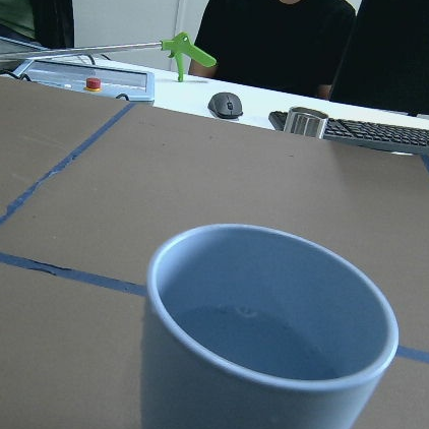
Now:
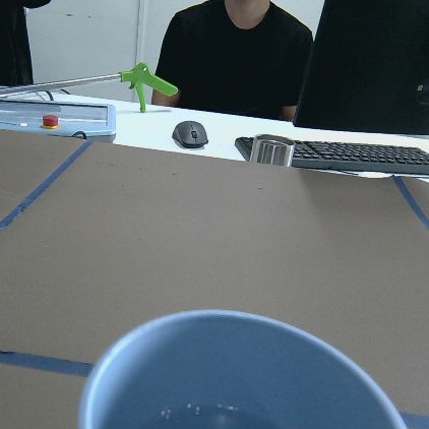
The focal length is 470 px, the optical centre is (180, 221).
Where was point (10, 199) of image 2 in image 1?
[62, 148]
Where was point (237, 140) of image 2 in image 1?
[271, 114]
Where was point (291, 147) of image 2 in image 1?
[324, 121]
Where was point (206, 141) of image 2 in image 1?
[241, 113]
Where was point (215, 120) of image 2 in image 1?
[250, 93]
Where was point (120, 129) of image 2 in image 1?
[158, 96]
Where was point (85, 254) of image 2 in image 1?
[130, 199]
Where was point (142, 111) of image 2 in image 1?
[180, 80]
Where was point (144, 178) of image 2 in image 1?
[183, 139]
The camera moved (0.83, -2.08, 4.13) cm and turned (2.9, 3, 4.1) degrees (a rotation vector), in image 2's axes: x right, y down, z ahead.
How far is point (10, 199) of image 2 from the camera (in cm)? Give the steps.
Same point in image 1: (62, 148)
Lens distortion: small
Corrected for the turn = (62, 148) rotated by (-2.9, -3, -4.1) degrees = (32, 181)
Disparity in x = 32 - 10 = 22 px
Pixels from centre = 32 - 180 = -148 px
Depth = (focal length * move right - pixels from centre * move ahead) / disparity = (470 * 0.83 - (-148) * 4.13) / 22 = (390.1 - (-611.24)) / 22 = 1001.34 / 22 = 45.5 cm
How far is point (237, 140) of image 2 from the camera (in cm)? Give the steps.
Same point in image 1: (271, 114)
Lens distortion: small
Corrected for the turn = (271, 114) rotated by (-2.9, -3, -4.1) degrees = (238, 134)
Disparity in y = 134 - 140 = -6 px, too small to triangulate
Depth by eye ≈ 102.6 cm
